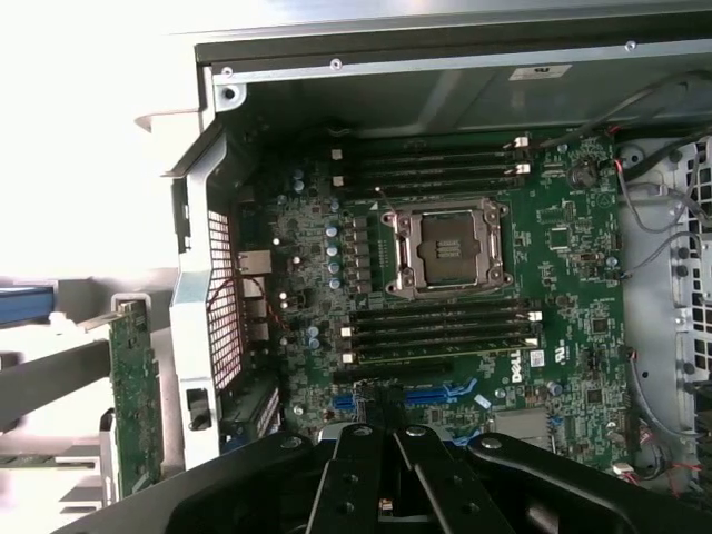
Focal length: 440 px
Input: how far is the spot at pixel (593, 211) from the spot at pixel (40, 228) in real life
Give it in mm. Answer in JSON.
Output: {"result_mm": 460}
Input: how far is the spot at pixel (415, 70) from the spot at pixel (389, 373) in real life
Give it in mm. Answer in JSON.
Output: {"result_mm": 230}
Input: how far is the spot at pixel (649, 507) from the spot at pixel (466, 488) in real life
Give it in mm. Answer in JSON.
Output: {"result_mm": 33}
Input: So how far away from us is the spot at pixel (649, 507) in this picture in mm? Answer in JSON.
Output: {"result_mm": 80}
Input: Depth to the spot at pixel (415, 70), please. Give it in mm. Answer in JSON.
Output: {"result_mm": 202}
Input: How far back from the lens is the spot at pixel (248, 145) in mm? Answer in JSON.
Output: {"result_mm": 269}
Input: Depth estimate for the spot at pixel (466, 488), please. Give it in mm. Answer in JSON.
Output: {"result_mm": 84}
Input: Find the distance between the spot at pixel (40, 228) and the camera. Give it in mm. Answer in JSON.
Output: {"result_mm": 367}
